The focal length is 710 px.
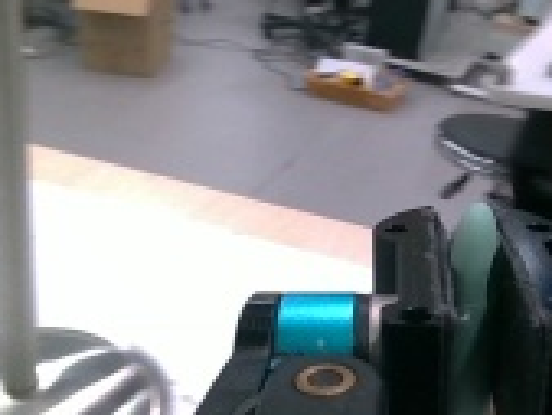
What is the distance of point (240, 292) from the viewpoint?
50.8cm

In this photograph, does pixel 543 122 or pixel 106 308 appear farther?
pixel 106 308

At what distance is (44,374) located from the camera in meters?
0.398

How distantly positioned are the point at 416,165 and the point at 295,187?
517 mm

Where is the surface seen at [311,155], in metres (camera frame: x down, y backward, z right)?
(-0.176, -2.436, 0.129)

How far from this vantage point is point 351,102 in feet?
9.672

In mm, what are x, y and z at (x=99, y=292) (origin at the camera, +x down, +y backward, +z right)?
(57, -495, -115)

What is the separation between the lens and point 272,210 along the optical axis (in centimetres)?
63.5

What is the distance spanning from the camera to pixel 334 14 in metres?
3.710

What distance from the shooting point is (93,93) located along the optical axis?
2772mm

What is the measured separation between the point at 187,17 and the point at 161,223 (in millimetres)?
3419

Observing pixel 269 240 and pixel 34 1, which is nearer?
pixel 269 240

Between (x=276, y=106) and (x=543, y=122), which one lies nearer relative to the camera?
(x=543, y=122)

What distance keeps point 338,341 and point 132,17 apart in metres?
2.984

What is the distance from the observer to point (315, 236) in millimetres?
601

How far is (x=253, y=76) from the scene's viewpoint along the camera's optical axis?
3.168 m

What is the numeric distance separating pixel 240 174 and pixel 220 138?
0.937 feet

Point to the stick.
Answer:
(468,272)
